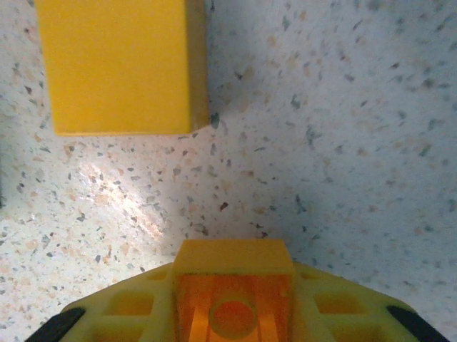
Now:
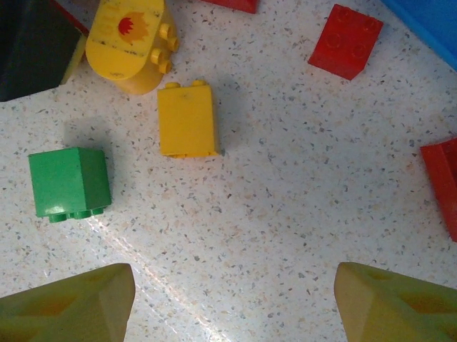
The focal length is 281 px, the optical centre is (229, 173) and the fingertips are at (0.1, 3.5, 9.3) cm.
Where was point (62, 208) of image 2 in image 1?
out of view
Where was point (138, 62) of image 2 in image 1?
out of view
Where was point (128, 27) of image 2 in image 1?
out of view
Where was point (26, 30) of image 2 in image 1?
out of view
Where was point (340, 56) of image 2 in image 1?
out of view
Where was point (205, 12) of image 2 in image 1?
out of view
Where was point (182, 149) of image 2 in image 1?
[107, 126]
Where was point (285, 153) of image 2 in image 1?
[342, 130]
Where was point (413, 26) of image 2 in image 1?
out of view
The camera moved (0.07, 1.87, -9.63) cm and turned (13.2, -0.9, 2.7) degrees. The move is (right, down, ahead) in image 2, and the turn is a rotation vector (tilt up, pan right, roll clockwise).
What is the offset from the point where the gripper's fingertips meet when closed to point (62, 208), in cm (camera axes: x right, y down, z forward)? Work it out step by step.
Match in image 1: out of view, so can't triangulate
Estimated depth ≈ 16.4 cm
Right of the camera ≈ -9.9 cm
Down from the camera ≈ 2.1 cm
From the fingertips = (right, down, depth) - fingertips = (-9.9, 2.1, 16.4) - (0.1, 3.5, 9.3) = (-10.0, -1.4, 7.1) cm
Is that point where the fingertips would close? no
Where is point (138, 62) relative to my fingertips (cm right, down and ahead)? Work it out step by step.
Match in image 1: out of view, so can't triangulate
Estimated depth ≈ 16.1 cm
Right of the camera ≈ -5.3 cm
Down from the camera ≈ -6.5 cm
From the fingertips = (right, down, depth) - fingertips = (-5.3, -6.5, 16.1) - (0.1, 3.5, 9.3) = (-5.4, -10.0, 6.8) cm
Is that point where the fingertips would close? no
